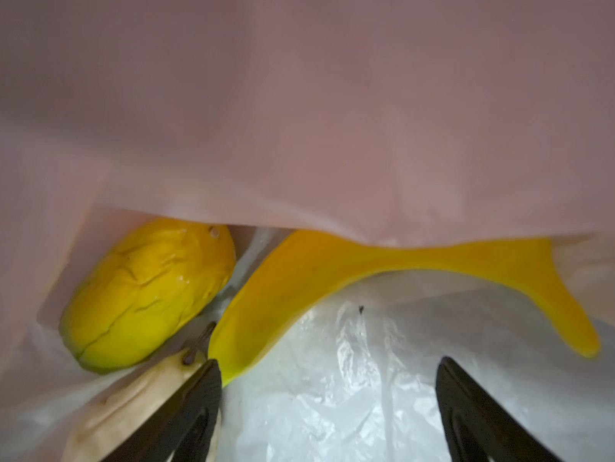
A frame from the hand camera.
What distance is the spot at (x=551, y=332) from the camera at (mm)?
93 millimetres.

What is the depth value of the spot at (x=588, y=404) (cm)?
9.0 centimetres.

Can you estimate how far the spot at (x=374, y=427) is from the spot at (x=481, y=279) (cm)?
8.5 centimetres.

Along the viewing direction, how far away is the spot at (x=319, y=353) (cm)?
13.5 centimetres.

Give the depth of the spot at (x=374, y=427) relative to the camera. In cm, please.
12.7 centimetres.

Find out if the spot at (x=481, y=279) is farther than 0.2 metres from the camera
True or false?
False.

